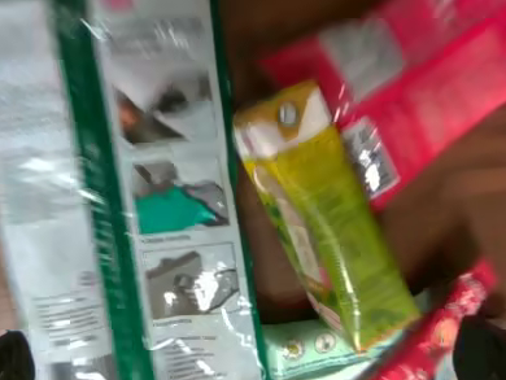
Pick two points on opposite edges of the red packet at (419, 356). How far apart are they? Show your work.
True size ≈ 2.4 cm
Edge pixels: (402, 344), (435, 368)
Apparent size = √((435 − 402)² + (368 − 344)²) = 41 px
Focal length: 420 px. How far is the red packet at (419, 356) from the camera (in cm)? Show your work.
Depth = focal length × true size / apparent size = 420 × 2.4 / 41 = 24.6 cm
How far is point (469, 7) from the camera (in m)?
0.228
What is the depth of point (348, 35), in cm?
22.3
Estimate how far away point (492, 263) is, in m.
0.284
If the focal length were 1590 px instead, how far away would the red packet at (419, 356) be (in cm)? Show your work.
Depth = focal length × true size / apparent size = 1590 × 2.4 / 41 = 93.1 cm
